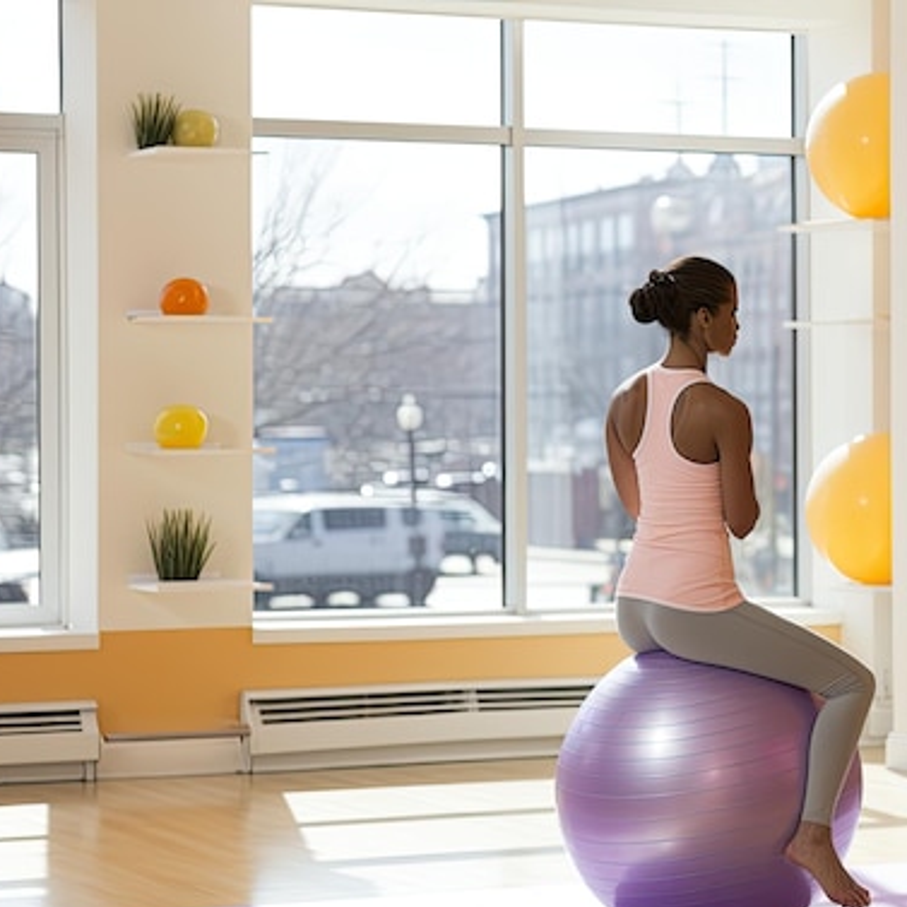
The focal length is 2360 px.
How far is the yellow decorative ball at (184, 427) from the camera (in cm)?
780.9
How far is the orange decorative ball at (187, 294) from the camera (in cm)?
780.9
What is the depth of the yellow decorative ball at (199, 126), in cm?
785.2
